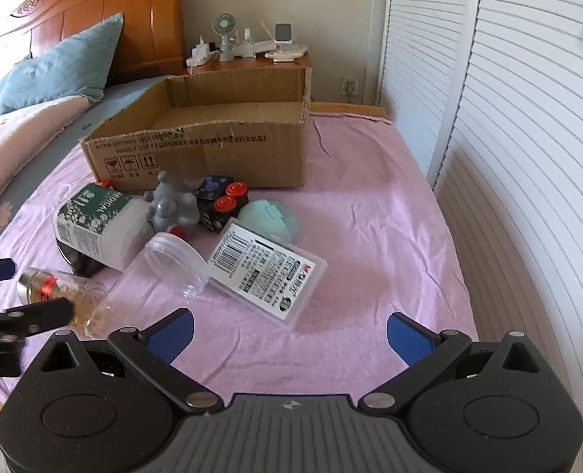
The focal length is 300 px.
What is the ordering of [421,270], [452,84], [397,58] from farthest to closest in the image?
[397,58] → [452,84] → [421,270]

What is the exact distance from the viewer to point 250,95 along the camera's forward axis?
0.459 meters

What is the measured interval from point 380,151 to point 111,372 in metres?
0.369

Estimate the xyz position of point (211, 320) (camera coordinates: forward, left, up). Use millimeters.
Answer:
(205, 57, -60)

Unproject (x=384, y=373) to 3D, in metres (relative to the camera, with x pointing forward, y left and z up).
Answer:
(0.173, -0.060, -0.088)

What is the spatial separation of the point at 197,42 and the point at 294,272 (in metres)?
1.289

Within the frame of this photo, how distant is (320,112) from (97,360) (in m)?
0.470

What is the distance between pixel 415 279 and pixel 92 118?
980 millimetres

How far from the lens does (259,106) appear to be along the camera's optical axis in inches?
17.68

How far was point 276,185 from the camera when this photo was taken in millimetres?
302

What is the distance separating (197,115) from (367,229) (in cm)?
33.0

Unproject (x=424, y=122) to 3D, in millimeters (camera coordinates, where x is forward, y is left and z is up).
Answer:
(773, -388, 336)

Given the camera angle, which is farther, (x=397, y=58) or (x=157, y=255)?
(x=397, y=58)

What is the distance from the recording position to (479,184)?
466 mm

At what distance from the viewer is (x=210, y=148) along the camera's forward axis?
27.2 cm

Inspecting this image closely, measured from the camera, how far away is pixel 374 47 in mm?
1099

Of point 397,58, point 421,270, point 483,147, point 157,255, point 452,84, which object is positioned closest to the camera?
point 157,255

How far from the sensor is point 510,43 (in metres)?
0.301

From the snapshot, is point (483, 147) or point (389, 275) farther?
point (483, 147)

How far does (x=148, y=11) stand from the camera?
2.737 feet

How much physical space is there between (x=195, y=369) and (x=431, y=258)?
202mm

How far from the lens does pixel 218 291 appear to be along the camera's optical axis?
0.730 ft

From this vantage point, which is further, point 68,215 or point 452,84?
point 452,84
